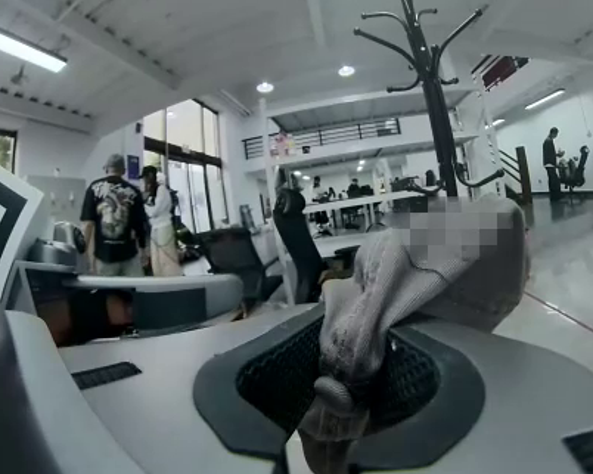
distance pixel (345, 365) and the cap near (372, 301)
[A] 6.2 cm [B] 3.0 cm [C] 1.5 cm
[B] 3.0 cm

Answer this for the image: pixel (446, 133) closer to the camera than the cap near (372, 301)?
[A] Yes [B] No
[B] No

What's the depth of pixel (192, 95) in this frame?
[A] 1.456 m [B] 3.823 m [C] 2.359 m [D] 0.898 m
[C] 2.359 m

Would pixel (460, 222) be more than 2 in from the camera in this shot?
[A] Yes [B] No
[A] Yes

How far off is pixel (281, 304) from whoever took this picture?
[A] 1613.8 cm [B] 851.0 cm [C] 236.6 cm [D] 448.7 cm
[C] 236.6 cm

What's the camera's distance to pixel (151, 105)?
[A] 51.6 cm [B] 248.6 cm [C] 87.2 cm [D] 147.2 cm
[B] 248.6 cm

